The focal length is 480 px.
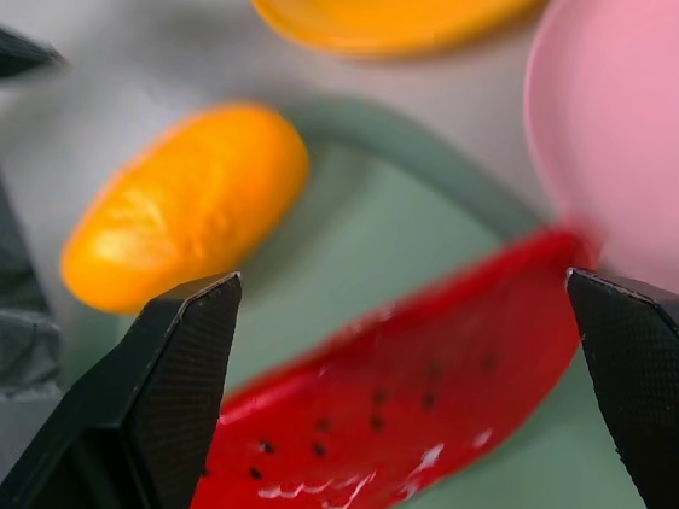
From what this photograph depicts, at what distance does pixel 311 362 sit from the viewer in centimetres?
11.7

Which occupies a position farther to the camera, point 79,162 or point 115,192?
point 79,162

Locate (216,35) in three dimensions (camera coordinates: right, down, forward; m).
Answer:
(-0.072, -0.128, 0.278)

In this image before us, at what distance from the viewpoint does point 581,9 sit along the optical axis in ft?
0.621

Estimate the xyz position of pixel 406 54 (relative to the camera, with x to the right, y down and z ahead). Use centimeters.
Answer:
(3.2, -9.6, 22.6)

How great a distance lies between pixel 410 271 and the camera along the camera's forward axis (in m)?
0.189

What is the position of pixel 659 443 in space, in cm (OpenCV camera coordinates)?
(4.8, 2.8, 7.0)

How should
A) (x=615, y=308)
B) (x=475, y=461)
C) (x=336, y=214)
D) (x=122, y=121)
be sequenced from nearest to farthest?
(x=615, y=308) → (x=475, y=461) → (x=336, y=214) → (x=122, y=121)

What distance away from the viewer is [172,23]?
29.4 cm

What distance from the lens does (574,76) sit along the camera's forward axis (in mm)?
188

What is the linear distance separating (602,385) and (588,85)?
145 mm

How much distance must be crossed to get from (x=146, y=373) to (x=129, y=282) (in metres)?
0.126

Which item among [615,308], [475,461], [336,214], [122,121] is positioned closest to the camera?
[615,308]

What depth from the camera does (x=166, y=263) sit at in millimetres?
174

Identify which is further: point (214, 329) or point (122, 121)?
point (122, 121)

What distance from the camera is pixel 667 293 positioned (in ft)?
0.253

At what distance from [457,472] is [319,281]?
8.9 cm

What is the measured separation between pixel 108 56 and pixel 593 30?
0.278 m

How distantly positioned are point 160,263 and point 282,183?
53mm

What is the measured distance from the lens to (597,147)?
0.584 feet

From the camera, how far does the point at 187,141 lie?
18.1 centimetres

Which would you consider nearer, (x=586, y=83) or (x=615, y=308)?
(x=615, y=308)

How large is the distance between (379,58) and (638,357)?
0.195 metres
